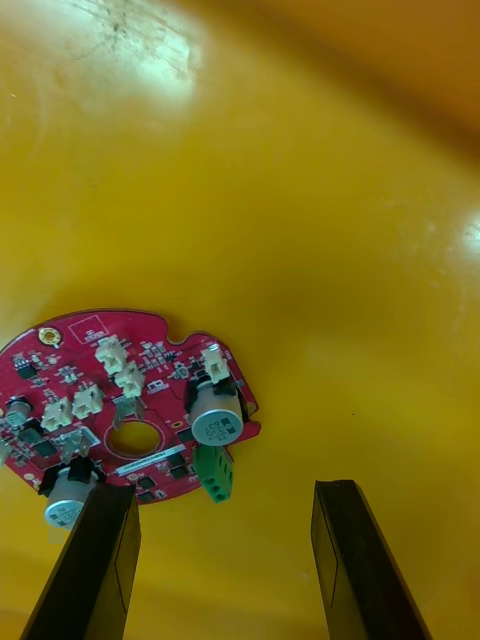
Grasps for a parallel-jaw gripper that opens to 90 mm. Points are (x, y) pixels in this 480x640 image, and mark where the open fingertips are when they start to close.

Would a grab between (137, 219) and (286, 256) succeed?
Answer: No

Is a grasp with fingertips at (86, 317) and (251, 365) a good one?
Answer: No

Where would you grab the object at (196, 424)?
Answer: [[145, 374], [277, 411]]

